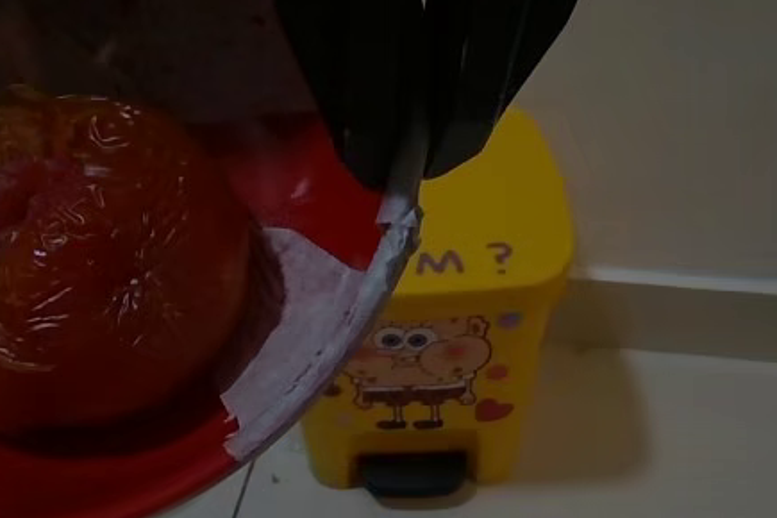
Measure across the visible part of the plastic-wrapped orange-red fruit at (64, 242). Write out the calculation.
Actual size ≈ 6.8 cm
Edge pixels: (21, 88), (113, 418)
Apparent size = sqrt((113 - 21)^2 + (418 - 88)^2) = 343 px
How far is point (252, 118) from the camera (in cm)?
15.8
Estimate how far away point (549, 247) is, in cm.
41.8
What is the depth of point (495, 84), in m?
0.08
